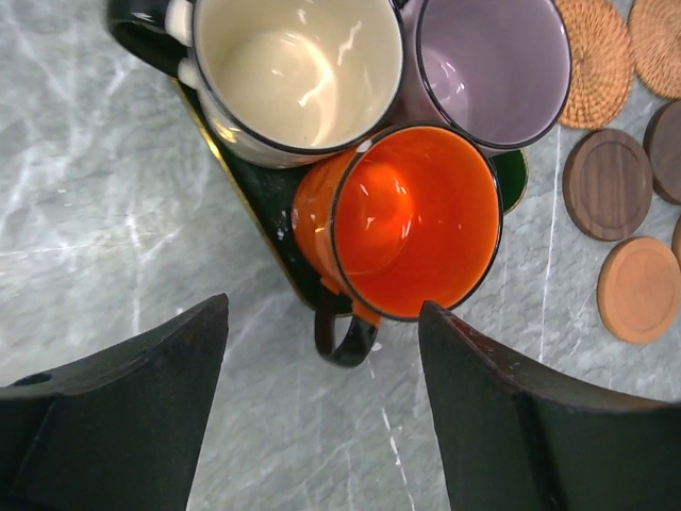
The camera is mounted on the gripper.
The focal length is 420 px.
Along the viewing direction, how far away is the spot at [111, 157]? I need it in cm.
22.9 cm
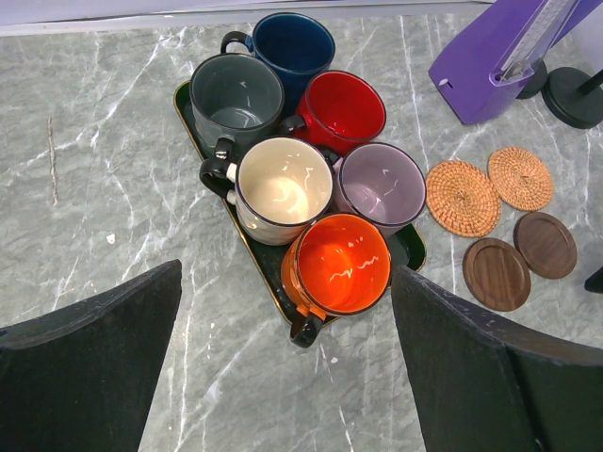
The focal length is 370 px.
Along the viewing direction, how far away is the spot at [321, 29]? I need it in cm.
40.2 cm
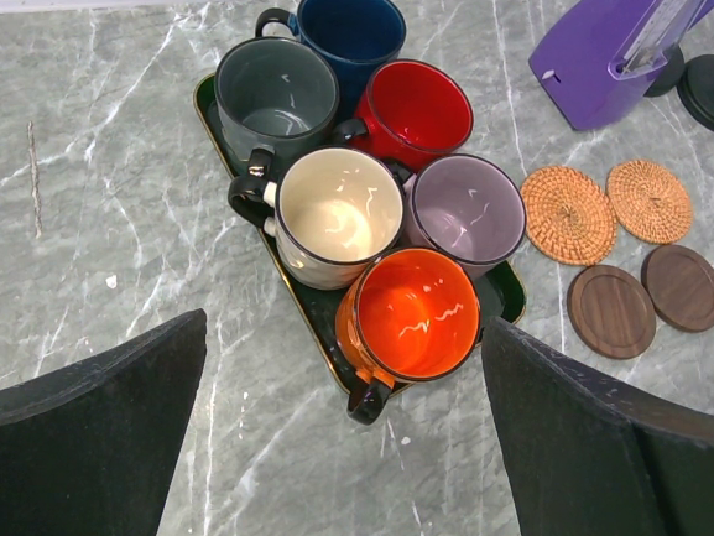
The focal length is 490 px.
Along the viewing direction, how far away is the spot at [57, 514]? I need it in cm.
7.9 cm
